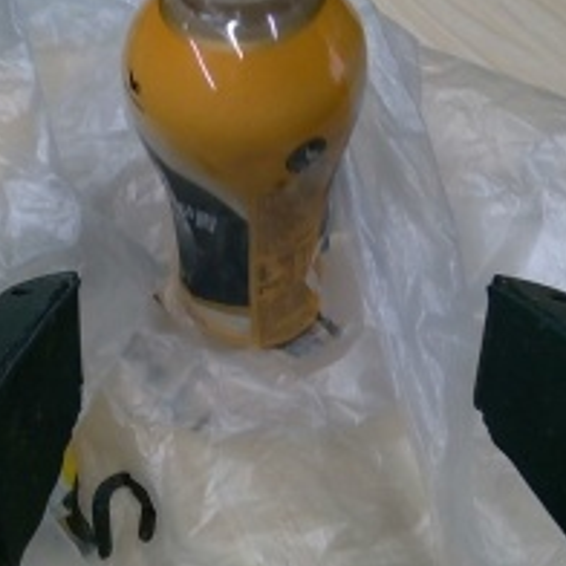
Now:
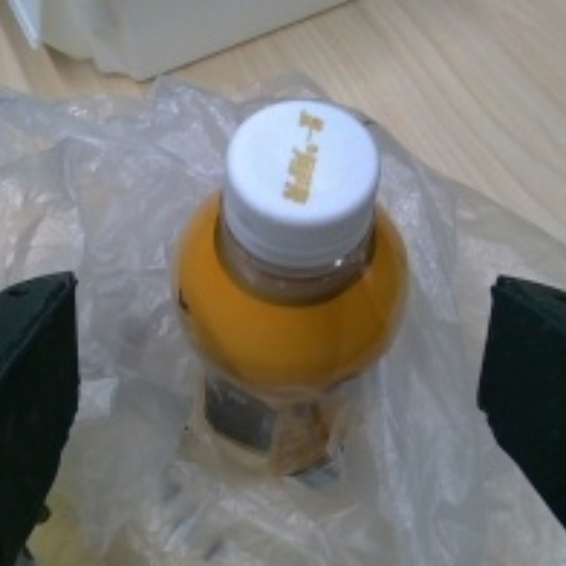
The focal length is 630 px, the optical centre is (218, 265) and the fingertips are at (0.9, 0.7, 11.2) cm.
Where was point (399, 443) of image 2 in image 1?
[381, 265]
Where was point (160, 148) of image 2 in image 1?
out of view
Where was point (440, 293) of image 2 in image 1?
[404, 106]
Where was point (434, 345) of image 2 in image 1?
[403, 154]
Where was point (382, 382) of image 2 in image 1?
[354, 198]
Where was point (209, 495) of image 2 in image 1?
[193, 361]
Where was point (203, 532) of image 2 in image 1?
[190, 402]
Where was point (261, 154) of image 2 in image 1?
out of view
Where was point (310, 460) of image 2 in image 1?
[295, 327]
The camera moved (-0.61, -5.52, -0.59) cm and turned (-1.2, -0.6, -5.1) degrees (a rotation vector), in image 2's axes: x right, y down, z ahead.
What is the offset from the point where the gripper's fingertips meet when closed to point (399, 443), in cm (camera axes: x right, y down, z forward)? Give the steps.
In image 1: (381, 265)
Lens distortion: small
Corrected for the turn = (381, 265) rotated by (1.2, 0.6, 5.1) degrees = (388, 267)
Parallax in y = 267 − 443 = -176 px
Pixels from centre = 267 − 265 = 2 px
Depth = (focal length × move down − pixels from centre × move ahead) ÷ parallax = (630 × (-5.52) − 2 × (-0.59)) ÷ (-176) = (-3477.6 − (-1.18)) ÷ (-176) = -3476.42 ÷ (-176) = 19.8 cm
Right of the camera = (x − centre x) × depth ÷ focal length = (399 − 218) × 19.8 ÷ 630 = 5.7 cm
Down from the camera = (y − centre y) × depth ÷ focal length = (443 − 265) × 19.8 ÷ 630 = 5.6 cm
From the fingertips = (right, down, depth) − fingertips = (5.7, 5.6, 19.8) − (0.9, 0.7, 11.2) = (4.8, 4.9, 8.6) cm
Between the fingers? no
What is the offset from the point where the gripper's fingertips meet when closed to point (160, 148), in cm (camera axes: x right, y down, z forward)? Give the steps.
In image 1: out of view, so can't triangulate
Estimated depth ≈ 20.8 cm
Right of the camera = (x − centre x) × depth ÷ focal length = (160 − 218) × 20.8 ÷ 630 = -1.9 cm
Down from the camera = (y − centre y) × depth ÷ focal length = (148 − 265) × 20.8 ÷ 630 = -3.9 cm
From the fingertips = (right, down, depth) − fingertips = (-1.9, -3.9, 20.8) − (0.9, 0.7, 11.2) = (-2.8, -4.6, 9.6) cm
Between the fingers? no
